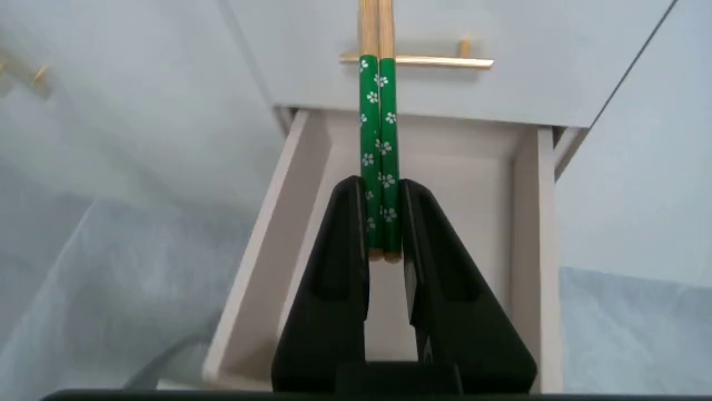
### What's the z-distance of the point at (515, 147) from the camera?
About 589 mm

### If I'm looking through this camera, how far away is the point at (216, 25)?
About 400 mm

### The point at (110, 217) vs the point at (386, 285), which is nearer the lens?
The point at (386, 285)

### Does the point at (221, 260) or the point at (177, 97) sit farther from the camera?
The point at (221, 260)

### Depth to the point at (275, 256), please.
About 510 mm

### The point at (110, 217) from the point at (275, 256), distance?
About 919 mm

